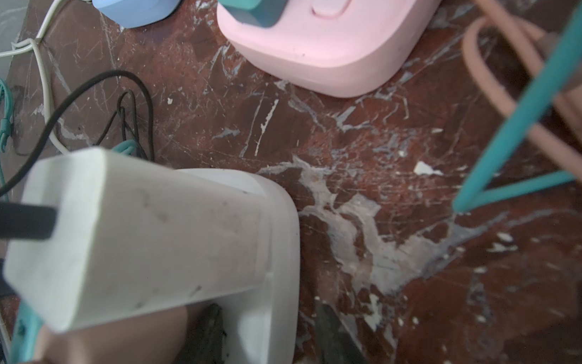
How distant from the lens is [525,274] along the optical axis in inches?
3.44

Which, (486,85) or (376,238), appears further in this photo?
(376,238)

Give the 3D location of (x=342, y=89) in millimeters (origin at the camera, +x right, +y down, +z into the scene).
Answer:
(22, -38, 108)

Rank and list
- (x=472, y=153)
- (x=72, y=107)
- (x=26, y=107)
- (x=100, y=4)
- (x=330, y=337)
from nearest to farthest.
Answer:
1. (x=330, y=337)
2. (x=472, y=153)
3. (x=100, y=4)
4. (x=72, y=107)
5. (x=26, y=107)

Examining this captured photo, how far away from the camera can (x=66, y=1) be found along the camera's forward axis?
297 millimetres

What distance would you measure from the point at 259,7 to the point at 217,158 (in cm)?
8.2

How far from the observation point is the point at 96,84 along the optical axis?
9.03 inches

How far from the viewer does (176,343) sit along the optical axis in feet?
0.238

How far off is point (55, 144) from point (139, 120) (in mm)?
152

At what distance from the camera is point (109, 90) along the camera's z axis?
0.216m

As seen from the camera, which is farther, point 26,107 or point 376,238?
point 26,107

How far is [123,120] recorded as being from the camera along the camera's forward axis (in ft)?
0.635

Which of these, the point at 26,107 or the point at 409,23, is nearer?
the point at 409,23

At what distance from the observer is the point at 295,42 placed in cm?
9.9

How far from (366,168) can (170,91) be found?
0.509ft

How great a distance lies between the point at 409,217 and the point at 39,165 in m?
0.123

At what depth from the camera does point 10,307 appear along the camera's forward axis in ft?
0.829

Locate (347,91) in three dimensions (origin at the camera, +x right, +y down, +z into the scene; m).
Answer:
(0.025, -0.038, 0.109)

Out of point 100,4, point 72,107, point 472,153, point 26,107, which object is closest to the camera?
point 472,153

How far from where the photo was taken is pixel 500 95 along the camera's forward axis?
0.250 ft

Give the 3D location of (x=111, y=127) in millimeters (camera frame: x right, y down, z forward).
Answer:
(-167, -48, 206)

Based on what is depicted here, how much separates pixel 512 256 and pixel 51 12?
0.536m

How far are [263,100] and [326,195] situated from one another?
0.065m
